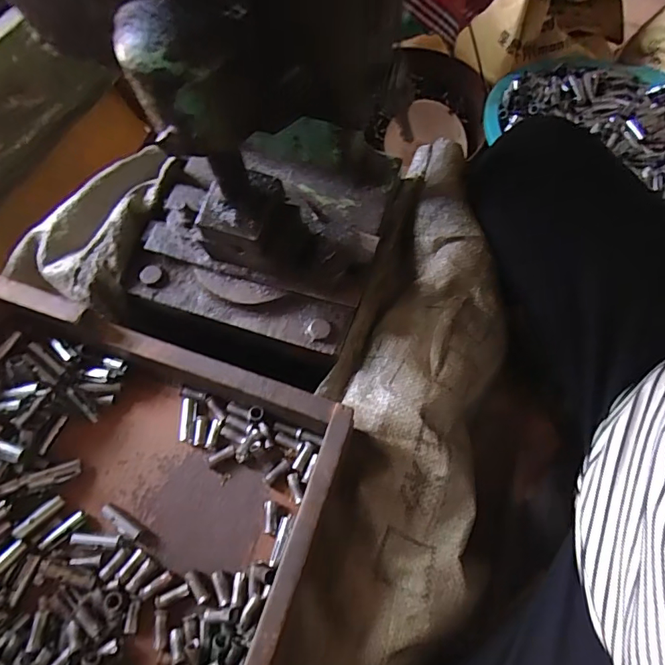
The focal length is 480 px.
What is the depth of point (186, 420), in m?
0.41
